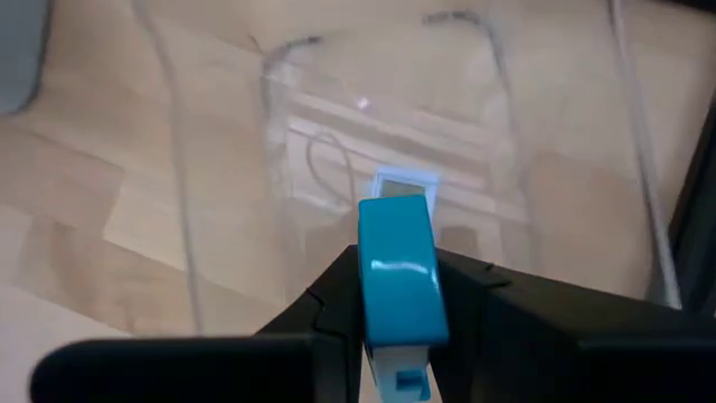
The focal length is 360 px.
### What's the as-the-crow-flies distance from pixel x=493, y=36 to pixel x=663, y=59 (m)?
0.099 m.

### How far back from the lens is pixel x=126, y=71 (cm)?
23.2 cm.

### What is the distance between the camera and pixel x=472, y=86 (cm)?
21.7 cm.

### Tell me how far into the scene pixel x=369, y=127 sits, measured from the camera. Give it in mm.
220 mm.

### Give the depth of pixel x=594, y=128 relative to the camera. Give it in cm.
21.2 cm.

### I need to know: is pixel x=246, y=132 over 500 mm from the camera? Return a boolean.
False

